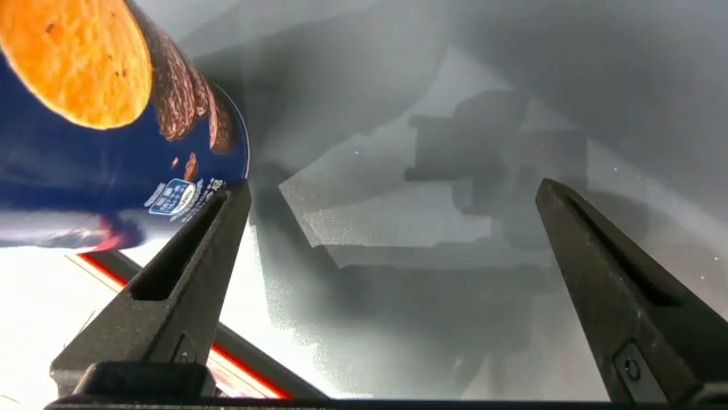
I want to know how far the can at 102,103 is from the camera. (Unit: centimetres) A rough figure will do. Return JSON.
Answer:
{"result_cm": 7}
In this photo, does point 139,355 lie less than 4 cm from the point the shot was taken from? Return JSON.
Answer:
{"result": false}
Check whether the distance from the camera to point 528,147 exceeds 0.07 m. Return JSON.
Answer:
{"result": true}
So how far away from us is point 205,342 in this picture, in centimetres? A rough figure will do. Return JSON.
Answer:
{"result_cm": 9}
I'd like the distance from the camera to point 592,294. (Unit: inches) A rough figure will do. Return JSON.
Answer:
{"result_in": 4}
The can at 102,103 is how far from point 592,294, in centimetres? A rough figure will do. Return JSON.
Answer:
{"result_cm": 12}
